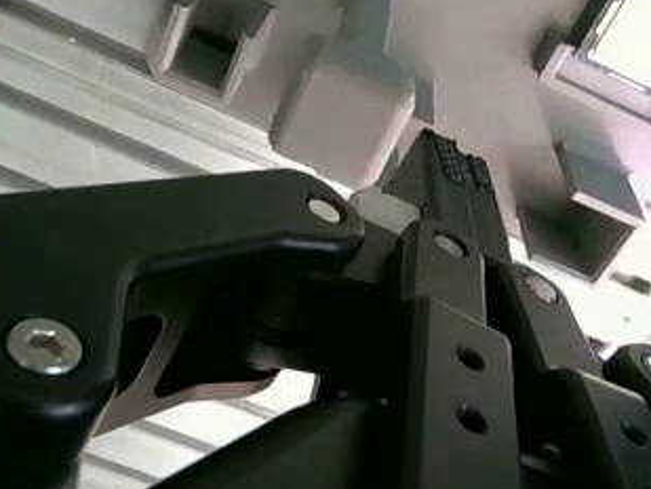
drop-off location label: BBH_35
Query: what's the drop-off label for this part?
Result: The drop-off label is BBH_35.
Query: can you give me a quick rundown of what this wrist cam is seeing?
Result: A black, bolted-together gripper fills the lower part of the view, with its textured fingertips pointing up toward the middle. Behind it are several pale grey, box-like parts, some with open sides, on a light surface. Light and dark diagonal stripes or ridges run across the left side.
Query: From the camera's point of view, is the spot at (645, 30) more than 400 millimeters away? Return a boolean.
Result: False
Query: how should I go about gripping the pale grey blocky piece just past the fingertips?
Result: Line the fingers up with its flat sides and close gently, keeping clear of the neighbouring parts.
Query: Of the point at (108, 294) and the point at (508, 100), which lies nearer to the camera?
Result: The point at (108, 294).
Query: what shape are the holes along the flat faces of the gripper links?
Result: Small and round
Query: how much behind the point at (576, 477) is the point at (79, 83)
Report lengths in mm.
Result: Approx. 272 millimeters.
